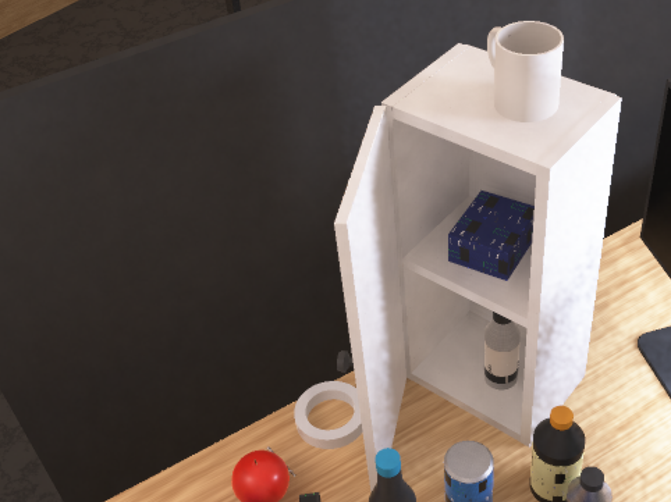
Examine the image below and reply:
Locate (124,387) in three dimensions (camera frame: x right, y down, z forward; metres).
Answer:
(-0.351, 0.228, 1.544)

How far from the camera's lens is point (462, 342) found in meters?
1.471

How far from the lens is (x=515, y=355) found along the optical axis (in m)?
1.348

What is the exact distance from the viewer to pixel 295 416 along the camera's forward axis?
1392 mm

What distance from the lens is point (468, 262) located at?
4.028 ft

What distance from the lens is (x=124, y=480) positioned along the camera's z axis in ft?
5.507

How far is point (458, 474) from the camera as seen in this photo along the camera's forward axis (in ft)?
3.846

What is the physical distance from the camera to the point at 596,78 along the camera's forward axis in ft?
5.608

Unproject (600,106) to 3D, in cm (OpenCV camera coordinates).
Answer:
(31.4, -17.2, 105.1)

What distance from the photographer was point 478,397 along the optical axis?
1.389 m

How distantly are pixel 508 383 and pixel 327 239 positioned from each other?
0.413 meters

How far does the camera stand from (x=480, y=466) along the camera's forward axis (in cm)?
117.8

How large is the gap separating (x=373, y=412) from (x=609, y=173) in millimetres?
434

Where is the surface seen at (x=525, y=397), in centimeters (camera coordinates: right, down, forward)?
(26.8, 20.6, 126.2)
